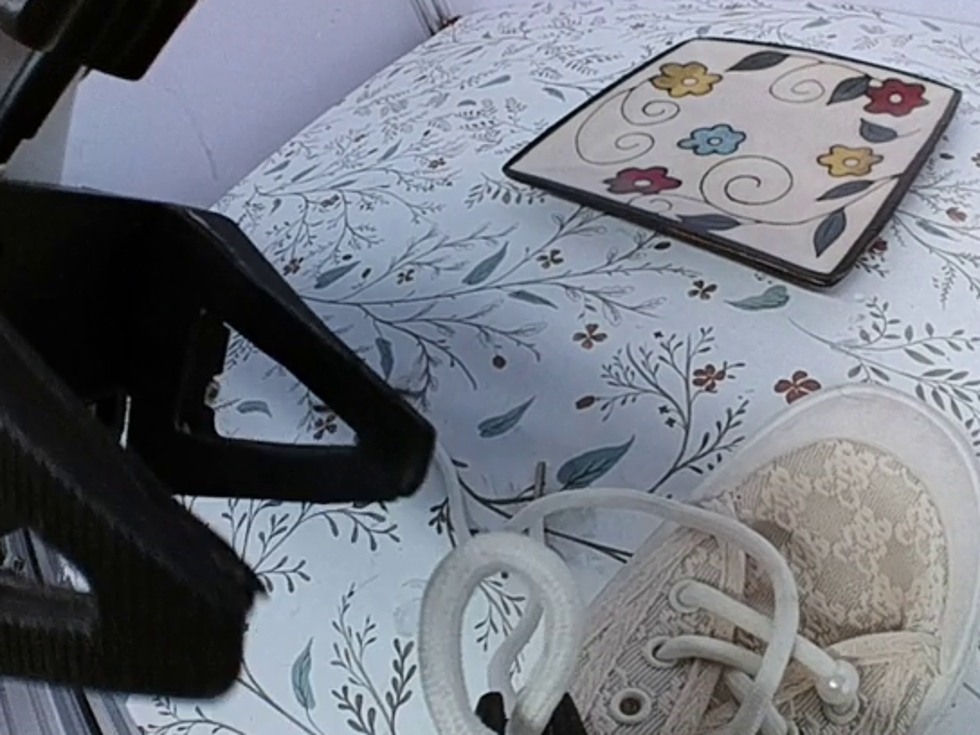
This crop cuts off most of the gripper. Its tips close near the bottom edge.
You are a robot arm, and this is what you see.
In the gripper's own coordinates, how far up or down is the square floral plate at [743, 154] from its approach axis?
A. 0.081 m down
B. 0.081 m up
B
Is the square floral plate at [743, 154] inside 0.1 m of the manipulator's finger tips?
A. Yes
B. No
B
